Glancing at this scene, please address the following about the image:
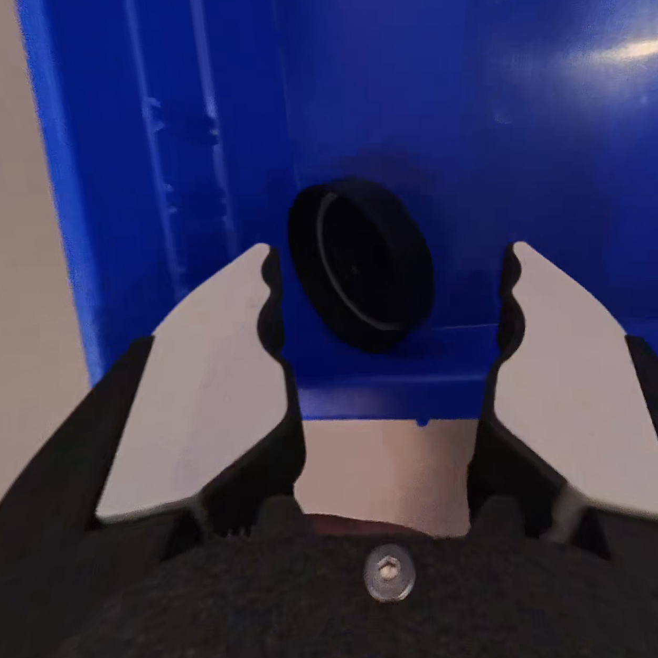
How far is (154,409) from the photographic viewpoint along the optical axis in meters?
0.081

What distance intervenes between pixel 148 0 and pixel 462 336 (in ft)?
0.491

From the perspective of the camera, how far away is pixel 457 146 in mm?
159

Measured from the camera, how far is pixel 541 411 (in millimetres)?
70

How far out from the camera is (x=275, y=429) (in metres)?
0.074

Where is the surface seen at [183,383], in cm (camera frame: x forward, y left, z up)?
(8.5, 2.5, -0.9)

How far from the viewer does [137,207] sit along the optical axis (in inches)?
4.69

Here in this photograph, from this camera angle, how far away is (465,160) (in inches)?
6.27

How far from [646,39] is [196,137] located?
161 mm

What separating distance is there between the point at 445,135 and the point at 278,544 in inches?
6.16

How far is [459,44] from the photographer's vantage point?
149mm

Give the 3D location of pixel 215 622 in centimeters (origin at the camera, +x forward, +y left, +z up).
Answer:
(5.2, 1.1, -3.0)

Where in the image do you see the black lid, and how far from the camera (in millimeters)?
[361,267], 155 millimeters

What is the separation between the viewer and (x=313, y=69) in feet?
0.564
